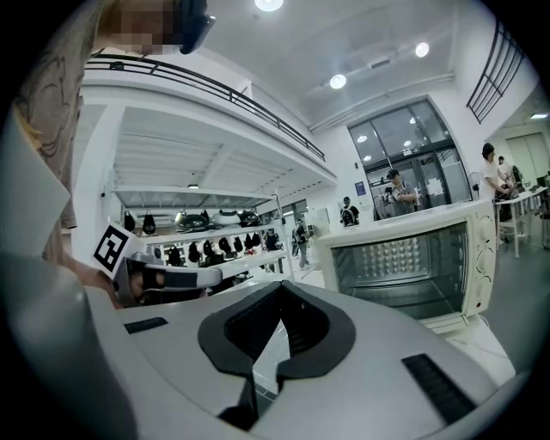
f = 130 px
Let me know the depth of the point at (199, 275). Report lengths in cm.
14.2 centimeters.
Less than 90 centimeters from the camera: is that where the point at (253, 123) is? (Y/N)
N.
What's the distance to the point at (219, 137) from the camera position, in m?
1.436 meters.
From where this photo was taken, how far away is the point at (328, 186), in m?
4.286 meters.
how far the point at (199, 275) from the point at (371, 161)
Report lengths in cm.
485.6 centimeters.
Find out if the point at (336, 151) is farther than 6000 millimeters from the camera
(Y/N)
N.
